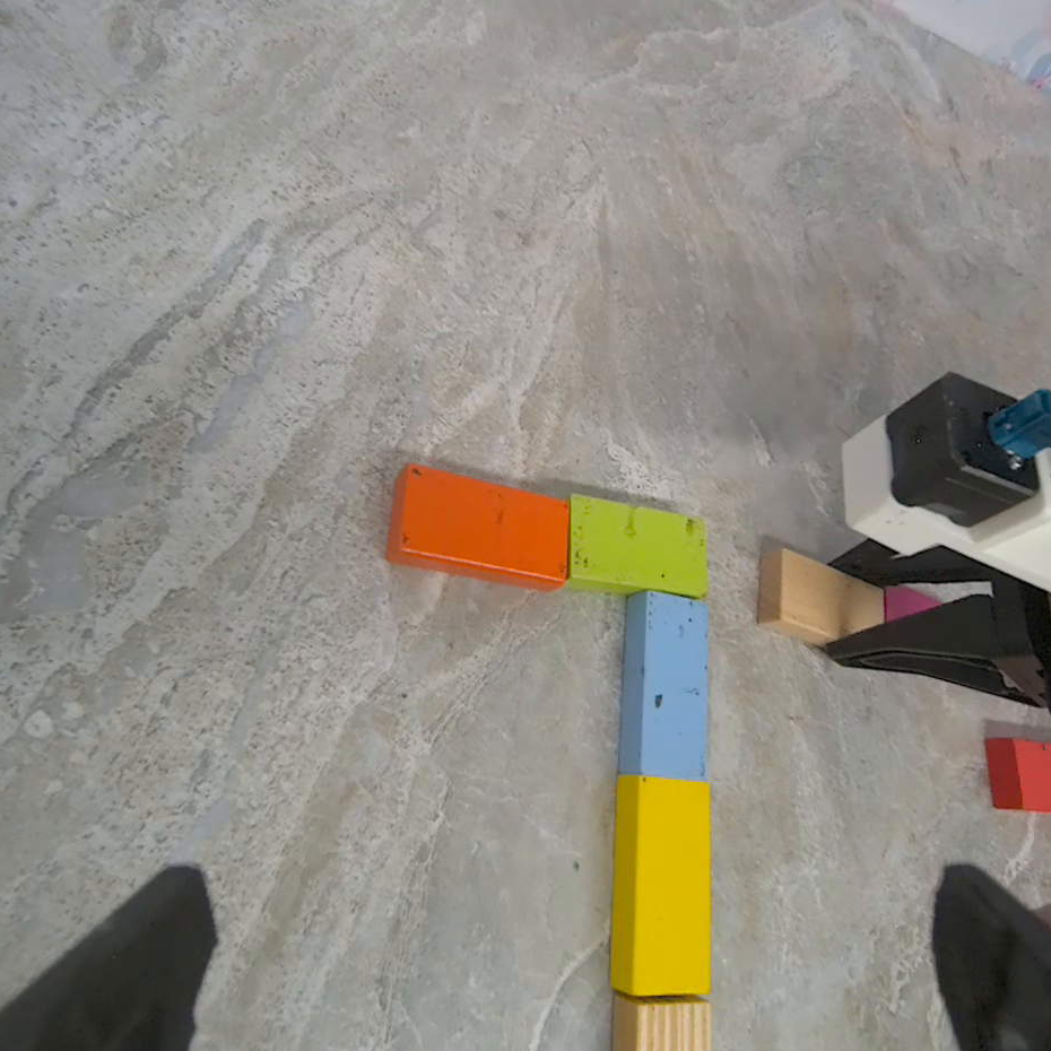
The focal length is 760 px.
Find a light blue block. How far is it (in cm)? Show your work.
Pixel: (670, 624)
Edge pixels: (623, 686), (708, 686)
Span in pixels = 708 - 623 = 85 px
Real span: about 3.1 cm
Depth = focal length * real span / span in pixels = 760 * 3.1 / 85 = 27.7 cm
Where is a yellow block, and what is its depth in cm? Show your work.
Pixel: (662, 811)
Edge pixels: (614, 885), (711, 887)
Span in pixels = sqrt((711 - 614)^2 + (887 - 885)^2) = 97 px
Real span: about 3.3 cm
Depth = focal length * real span / span in pixels = 760 * 3.3 / 97 = 25.9 cm
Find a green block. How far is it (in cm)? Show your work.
Pixel: (632, 548)
Edge pixels: (635, 592), (642, 508)
Span in pixels = sqrt((642 - 635)^2 + (592 - 508)^2) = 84 px
Real span: about 3.0 cm
Depth = focal length * real span / span in pixels = 760 * 3.0 / 84 = 27.1 cm
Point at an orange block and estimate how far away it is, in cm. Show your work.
Pixel: (474, 529)
Edge pixels: (393, 511), (569, 544)
Span in pixels = sqrt((569 - 393)^2 + (544 - 511)^2) = 179 px
Real span: about 6.1 cm
Depth = focal length * real span / span in pixels = 760 * 6.1 / 179 = 25.9 cm
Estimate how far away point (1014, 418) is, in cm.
21.7
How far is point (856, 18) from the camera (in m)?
0.504
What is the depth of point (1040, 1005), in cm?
7.3
